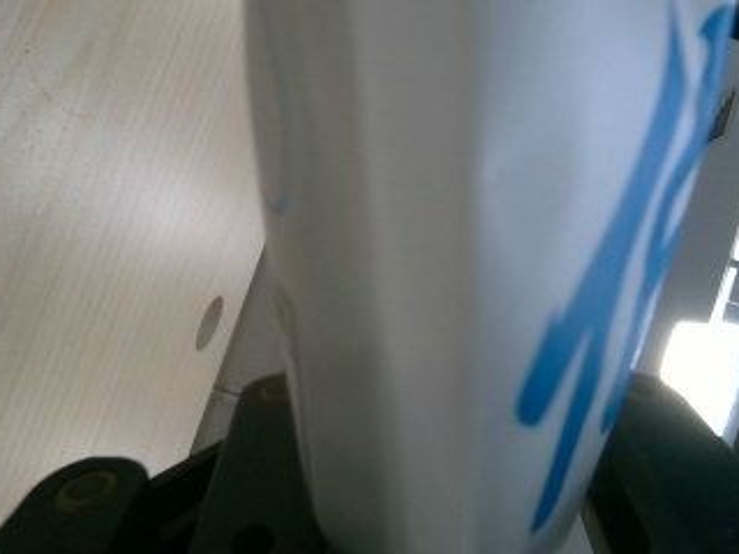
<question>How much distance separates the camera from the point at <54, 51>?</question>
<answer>6 inches</answer>
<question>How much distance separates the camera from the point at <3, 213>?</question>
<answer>6 inches</answer>
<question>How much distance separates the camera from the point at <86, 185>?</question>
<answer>8 inches</answer>
